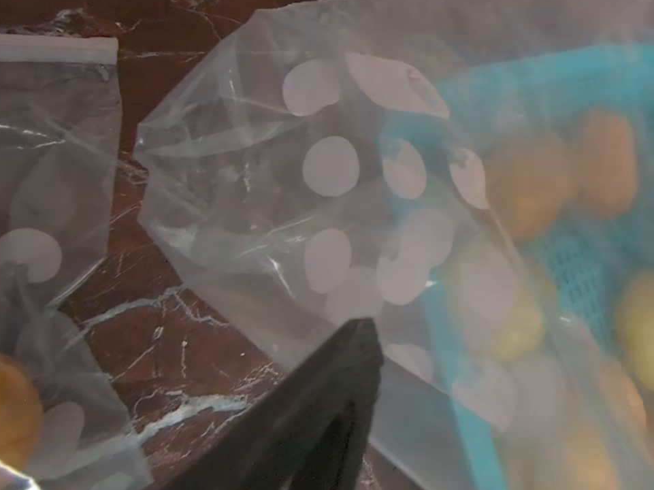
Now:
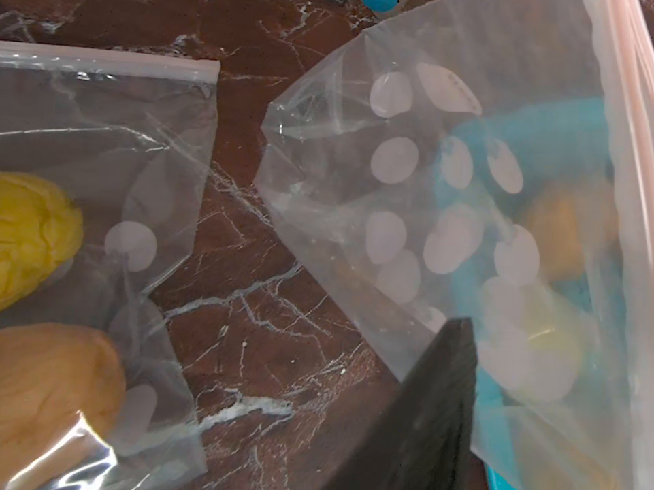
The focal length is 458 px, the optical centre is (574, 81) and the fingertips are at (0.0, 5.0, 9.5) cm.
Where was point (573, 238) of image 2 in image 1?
[531, 197]
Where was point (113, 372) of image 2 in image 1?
[22, 396]
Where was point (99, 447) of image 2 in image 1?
[16, 479]
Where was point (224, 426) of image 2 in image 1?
[171, 430]
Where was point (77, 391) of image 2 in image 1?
out of view
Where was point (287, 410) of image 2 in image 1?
[242, 404]
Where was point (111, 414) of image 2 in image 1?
[26, 441]
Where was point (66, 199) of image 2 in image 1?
out of view
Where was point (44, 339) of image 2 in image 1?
out of view
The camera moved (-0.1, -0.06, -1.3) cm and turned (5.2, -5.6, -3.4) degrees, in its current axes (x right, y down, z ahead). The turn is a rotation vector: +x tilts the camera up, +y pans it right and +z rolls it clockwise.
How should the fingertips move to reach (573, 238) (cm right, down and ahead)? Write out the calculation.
Match in image 1: (531, 197)
Lens distortion: small, but non-square pixels can throw off triangulation
Depth by eye ~ 14.9 cm
Right of the camera ~ 0.0 cm
Down from the camera ~ 4.8 cm
Offset = (right, down, depth) - fingertips = (0.0, 4.8, 14.9) - (0.0, 5.0, 9.5) = (0.0, -0.2, 5.4) cm
Between the fingers? no
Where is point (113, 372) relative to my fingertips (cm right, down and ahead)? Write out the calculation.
Match in image 1: (22, 396)
Lens distortion: small, but non-square pixels can throw off triangulation
Depth by eye ~ 20.0 cm
Right of the camera ~ -20.2 cm
Down from the camera ~ 12.0 cm
Offset = (right, down, depth) - fingertips = (-20.2, 12.0, 20.0) - (0.0, 5.0, 9.5) = (-20.2, 7.0, 10.5) cm
Between the fingers? no
